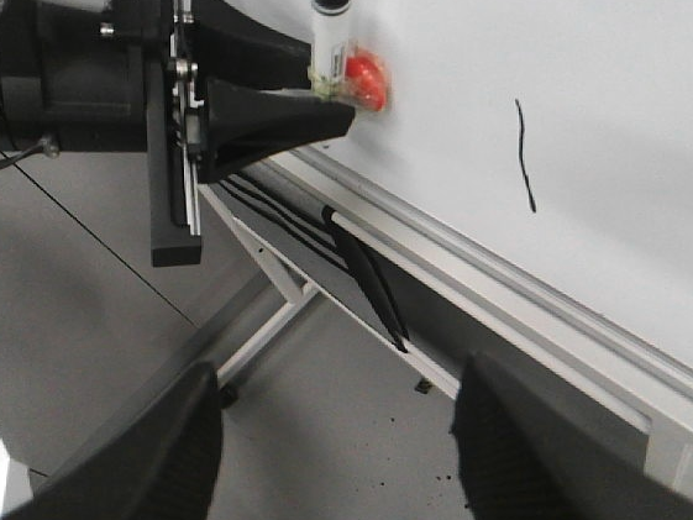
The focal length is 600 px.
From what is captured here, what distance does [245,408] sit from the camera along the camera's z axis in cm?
133.0

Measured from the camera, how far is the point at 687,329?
0.248 m

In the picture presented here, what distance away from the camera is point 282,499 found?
1199mm

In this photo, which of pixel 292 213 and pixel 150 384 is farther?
pixel 150 384

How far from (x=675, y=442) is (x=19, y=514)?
35.8 centimetres

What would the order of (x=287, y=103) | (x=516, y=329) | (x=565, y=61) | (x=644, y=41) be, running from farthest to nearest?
(x=516, y=329)
(x=287, y=103)
(x=565, y=61)
(x=644, y=41)

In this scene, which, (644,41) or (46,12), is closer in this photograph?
(644,41)

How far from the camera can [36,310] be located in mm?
1075

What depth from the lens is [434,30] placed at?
222 mm

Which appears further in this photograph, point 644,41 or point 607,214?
point 607,214

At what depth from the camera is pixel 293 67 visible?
27.1cm

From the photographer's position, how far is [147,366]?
4.363 feet

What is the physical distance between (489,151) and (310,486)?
3.485 ft

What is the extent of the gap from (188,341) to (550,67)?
4.144 feet

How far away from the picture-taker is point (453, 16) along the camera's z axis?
0.209 meters

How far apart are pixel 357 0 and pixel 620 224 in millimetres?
135

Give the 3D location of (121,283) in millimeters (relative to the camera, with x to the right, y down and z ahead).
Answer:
(-429, 44, 1159)

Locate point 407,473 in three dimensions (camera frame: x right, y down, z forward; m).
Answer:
(0.112, 0.394, 1.141)

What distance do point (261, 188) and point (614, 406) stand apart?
395 millimetres

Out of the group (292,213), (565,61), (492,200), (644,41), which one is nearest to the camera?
(644,41)

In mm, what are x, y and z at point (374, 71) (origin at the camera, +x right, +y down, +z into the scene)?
(13, -84, 266)

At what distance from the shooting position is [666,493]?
0.231 feet

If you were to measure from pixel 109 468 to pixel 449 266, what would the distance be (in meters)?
0.332
